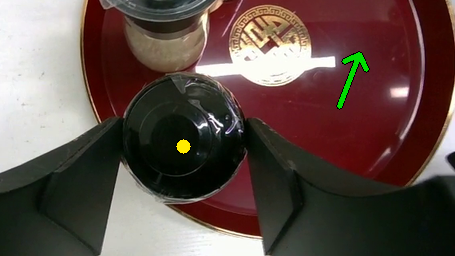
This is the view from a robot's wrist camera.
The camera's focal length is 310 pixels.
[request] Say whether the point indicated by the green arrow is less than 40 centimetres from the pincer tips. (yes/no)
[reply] yes
